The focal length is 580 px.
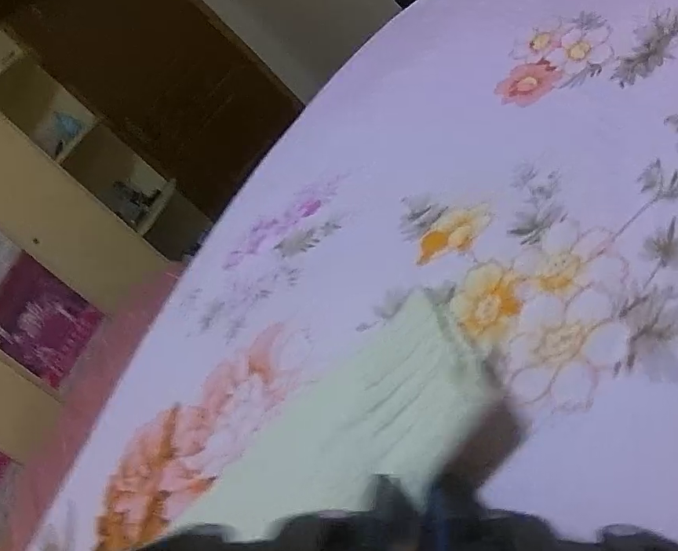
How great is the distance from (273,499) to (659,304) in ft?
0.377

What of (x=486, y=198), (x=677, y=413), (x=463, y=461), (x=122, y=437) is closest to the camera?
(x=677, y=413)

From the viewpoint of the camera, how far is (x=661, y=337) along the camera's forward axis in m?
0.118

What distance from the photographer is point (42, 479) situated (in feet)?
4.760

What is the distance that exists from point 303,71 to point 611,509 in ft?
10.879

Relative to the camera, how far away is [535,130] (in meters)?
0.210

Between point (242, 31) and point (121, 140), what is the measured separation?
0.908 metres

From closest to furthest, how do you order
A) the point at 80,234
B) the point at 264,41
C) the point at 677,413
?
the point at 677,413, the point at 80,234, the point at 264,41

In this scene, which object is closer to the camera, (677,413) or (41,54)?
(677,413)

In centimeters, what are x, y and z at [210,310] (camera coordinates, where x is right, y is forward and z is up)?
(-7.5, 33.9, -1.9)

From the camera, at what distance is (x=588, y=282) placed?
145 mm

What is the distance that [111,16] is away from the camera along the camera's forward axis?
266.8 cm

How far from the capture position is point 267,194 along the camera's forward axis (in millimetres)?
399

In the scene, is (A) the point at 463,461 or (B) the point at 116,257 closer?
(A) the point at 463,461

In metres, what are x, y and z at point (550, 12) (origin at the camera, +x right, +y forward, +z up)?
(0.105, 0.275, 0.142)

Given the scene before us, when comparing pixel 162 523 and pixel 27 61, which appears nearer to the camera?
pixel 162 523

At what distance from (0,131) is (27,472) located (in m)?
1.330

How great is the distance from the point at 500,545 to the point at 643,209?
10.4cm

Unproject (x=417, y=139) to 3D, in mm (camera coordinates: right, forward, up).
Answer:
(36, 279, 66)

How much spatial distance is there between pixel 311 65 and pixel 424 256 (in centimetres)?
311.0

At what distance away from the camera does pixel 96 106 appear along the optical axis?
2.680 metres

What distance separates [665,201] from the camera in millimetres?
142

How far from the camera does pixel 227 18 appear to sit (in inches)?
118.44
